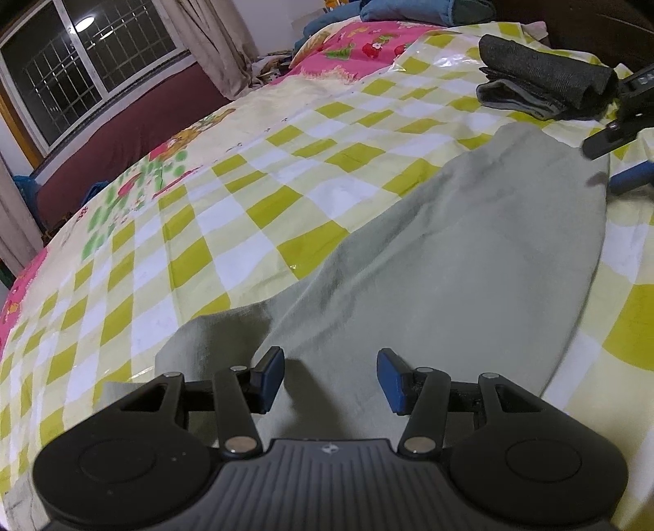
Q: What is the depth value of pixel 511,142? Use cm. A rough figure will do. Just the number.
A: 24
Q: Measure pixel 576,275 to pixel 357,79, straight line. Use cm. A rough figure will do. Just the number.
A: 62
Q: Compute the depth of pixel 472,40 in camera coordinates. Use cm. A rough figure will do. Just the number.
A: 44
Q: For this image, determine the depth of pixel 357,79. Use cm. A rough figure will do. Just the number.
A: 57
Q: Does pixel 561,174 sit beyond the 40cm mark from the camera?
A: no
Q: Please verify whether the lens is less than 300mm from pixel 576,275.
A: yes
